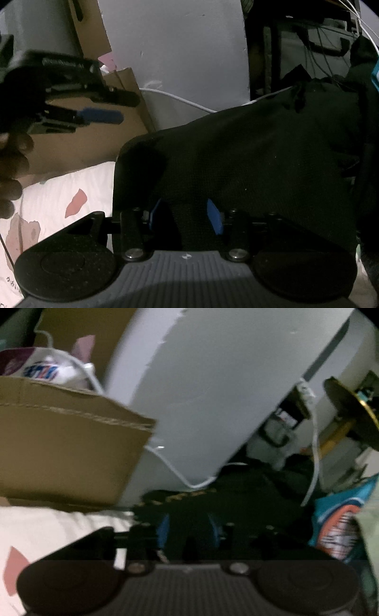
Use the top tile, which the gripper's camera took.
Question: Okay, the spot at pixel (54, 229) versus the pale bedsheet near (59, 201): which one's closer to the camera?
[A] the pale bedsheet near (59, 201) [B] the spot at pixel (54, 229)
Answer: B

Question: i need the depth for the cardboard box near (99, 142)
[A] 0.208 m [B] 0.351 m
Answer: B

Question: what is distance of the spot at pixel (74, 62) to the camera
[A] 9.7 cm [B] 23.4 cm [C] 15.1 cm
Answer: A

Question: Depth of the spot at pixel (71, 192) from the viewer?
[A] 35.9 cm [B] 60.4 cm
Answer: A

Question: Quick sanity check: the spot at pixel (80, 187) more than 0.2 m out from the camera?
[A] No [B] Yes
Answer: B

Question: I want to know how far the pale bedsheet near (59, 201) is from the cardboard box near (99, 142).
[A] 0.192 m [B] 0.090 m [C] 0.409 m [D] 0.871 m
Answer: A

